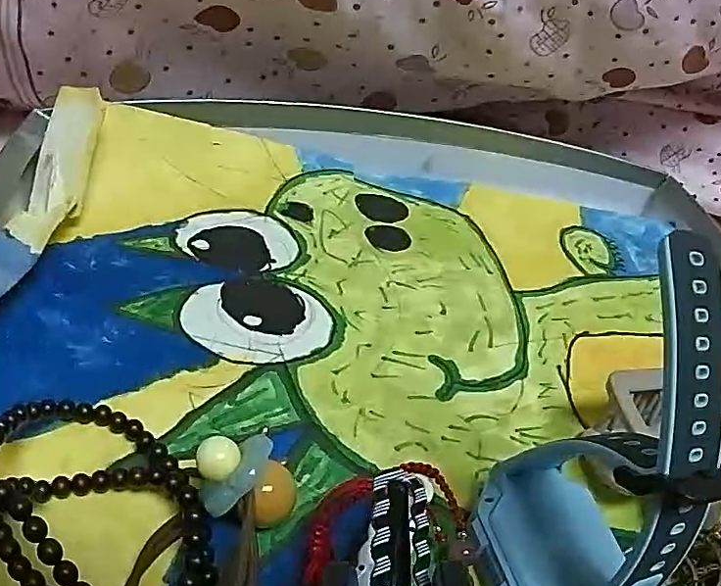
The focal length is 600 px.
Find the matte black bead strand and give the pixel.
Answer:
(42, 541)

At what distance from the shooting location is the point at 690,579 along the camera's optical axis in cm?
15.1

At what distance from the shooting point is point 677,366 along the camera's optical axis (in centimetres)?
10.4

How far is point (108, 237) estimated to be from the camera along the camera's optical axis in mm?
228

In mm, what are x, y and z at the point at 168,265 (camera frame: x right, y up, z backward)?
(-72, 13, -222)

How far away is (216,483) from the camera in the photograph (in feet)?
0.45

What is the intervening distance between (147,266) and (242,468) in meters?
0.11

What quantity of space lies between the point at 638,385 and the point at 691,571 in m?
0.06

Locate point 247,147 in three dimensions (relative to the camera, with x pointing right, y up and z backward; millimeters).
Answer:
(-52, 69, -270)

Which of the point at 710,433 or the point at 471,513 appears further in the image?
the point at 471,513

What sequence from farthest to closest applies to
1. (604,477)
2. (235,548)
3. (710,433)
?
1. (604,477)
2. (235,548)
3. (710,433)

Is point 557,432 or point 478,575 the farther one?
point 557,432

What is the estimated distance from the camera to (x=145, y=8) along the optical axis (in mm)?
230

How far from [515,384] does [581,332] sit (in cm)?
5.2

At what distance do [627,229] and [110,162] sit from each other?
0.864 ft

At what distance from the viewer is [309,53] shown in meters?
0.27

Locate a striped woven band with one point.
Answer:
(390, 551)

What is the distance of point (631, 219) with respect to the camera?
317mm

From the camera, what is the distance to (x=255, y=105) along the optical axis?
26.7 cm
